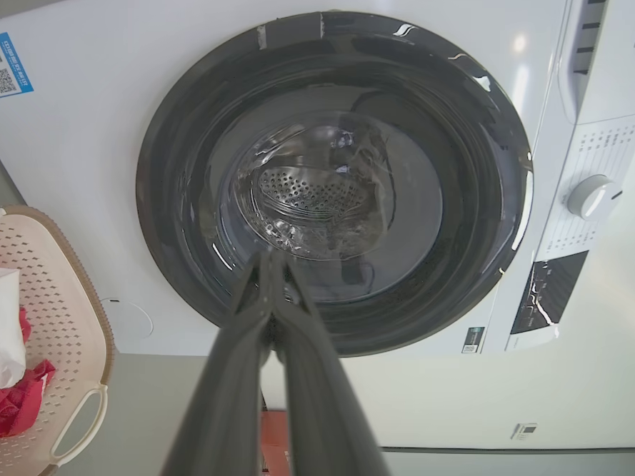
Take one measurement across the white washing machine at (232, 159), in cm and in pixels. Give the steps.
Real span ≈ 89.2 cm
Endpoints: (1, 159), (629, 159)
Span in pixels = 629 − 1 = 628 px
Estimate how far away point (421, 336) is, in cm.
55.0
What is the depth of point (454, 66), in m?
0.369
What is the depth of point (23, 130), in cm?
49.7
